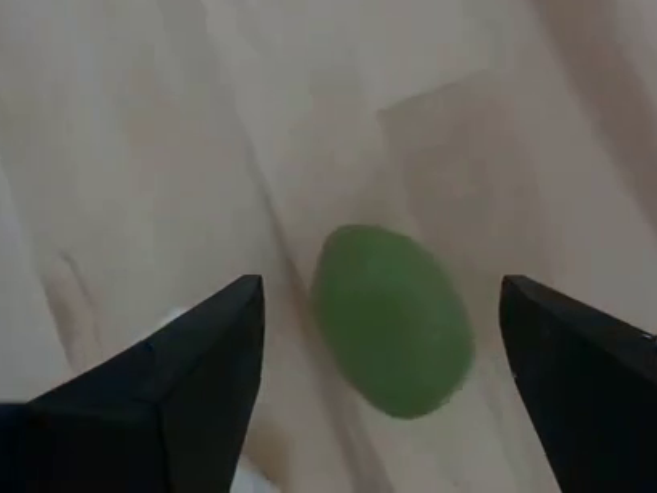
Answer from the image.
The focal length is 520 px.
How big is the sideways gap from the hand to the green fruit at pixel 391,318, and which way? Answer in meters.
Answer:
Right 0.004 metres
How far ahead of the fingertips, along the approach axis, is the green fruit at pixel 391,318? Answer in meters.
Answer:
0.033 metres
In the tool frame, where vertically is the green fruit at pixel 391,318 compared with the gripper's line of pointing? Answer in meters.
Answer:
Down 0.026 metres
